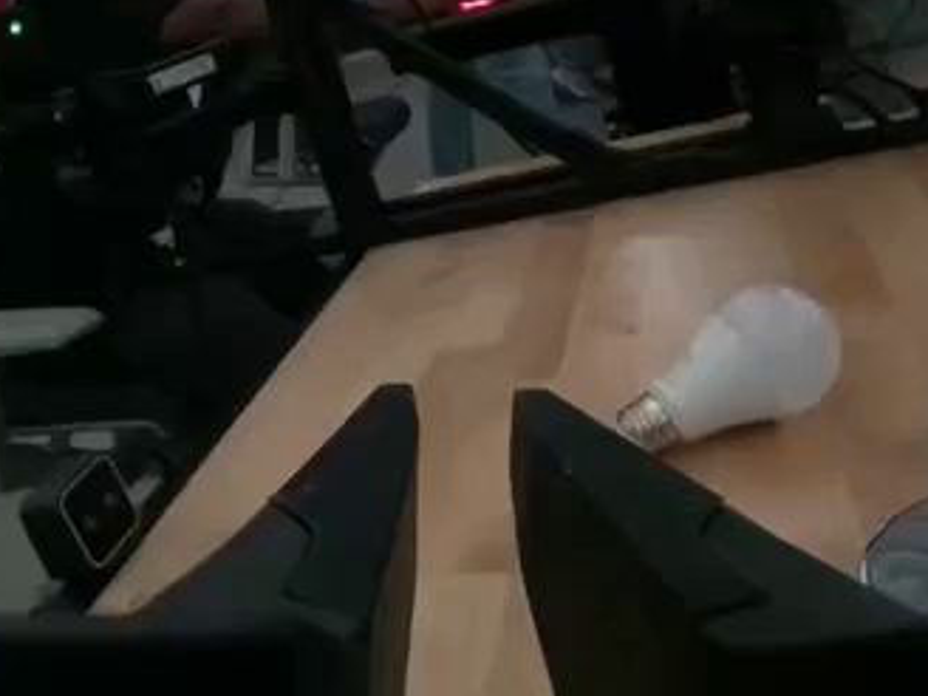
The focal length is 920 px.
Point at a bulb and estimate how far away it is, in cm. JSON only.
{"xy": [754, 372], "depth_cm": 39.6}
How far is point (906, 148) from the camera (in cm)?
66.9
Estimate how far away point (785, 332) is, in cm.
40.0
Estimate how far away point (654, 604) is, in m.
0.064
